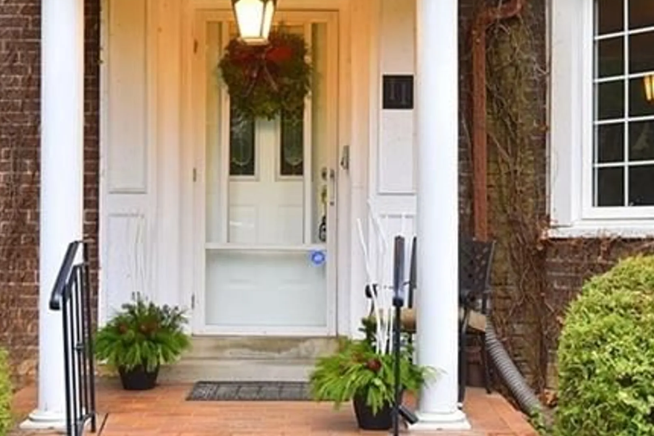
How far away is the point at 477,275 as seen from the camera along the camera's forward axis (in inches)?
239

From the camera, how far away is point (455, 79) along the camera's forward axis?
5100mm

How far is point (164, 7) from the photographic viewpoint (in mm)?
6686

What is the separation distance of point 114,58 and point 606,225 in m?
3.32

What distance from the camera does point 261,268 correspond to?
6.89 m

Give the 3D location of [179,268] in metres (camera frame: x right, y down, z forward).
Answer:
(-0.97, 0.33, 6.67)

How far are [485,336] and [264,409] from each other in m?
1.55

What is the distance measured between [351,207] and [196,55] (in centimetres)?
148

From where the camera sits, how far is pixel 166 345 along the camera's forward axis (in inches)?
238

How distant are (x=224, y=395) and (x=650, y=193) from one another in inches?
113

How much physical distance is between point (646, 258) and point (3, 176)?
13.3 feet

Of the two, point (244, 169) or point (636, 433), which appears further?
point (244, 169)

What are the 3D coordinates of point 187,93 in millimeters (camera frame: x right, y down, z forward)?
(-939, -837, 6808)

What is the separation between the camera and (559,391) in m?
4.78

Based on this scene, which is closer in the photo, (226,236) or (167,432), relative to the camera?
(167,432)

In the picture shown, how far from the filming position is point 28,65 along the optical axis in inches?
262

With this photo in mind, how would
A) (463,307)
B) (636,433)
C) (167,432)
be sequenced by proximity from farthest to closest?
(463,307)
(167,432)
(636,433)

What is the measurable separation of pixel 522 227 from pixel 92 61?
3.02m

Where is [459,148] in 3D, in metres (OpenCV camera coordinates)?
(0.85, -0.45, 6.57)

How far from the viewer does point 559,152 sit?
6569 millimetres

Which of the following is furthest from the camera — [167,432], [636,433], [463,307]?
[463,307]

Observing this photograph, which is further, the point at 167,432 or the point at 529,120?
the point at 529,120

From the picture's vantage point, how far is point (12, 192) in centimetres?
664
